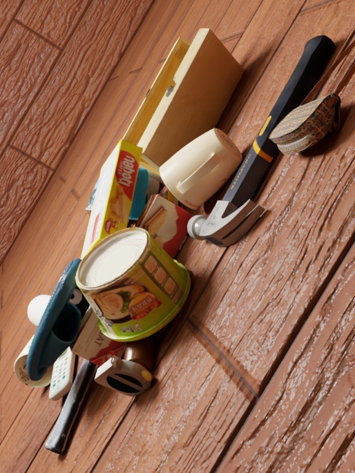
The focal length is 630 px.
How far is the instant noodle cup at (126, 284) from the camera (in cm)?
86.3
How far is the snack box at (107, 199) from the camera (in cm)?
100.0
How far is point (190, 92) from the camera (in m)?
1.06
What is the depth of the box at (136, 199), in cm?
119.2
